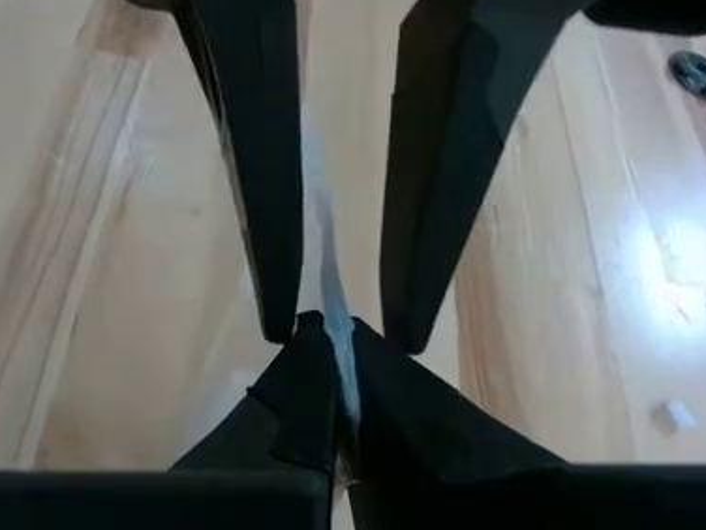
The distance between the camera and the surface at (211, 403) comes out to 265mm.
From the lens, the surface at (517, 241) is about 365mm away.
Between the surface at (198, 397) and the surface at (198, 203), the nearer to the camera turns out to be the surface at (198, 397).
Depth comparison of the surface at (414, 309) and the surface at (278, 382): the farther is the surface at (414, 309).
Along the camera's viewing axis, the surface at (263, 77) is 87mm out.
